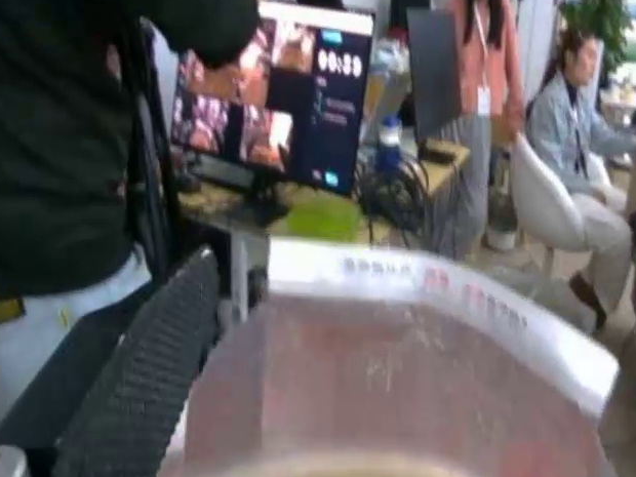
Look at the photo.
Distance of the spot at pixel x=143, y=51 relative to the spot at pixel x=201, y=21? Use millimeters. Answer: 205 millimeters
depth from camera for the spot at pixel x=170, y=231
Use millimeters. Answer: 1020 millimeters
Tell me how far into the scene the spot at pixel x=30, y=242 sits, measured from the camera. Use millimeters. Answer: 748 millimeters
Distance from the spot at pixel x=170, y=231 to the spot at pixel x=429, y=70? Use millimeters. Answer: 1049 millimeters
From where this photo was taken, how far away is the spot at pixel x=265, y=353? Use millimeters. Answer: 338 millimeters
